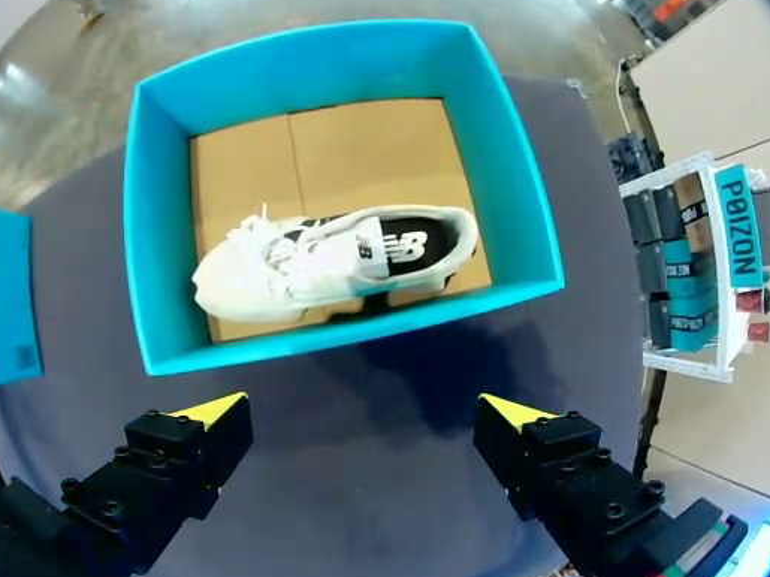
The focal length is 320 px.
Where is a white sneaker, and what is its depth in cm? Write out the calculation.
Pixel: (337, 259)
Edge pixels: (333, 217), (336, 307)
Apparent size = √((336 - 333)² + (307 - 217)²) = 90 px
Real size ≈ 7.9 cm
Depth = focal length × real size / apparent size = 320 × 7.9 / 90 = 28.1 cm
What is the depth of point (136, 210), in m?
0.23
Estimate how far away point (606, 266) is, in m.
0.40
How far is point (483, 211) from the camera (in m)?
0.36
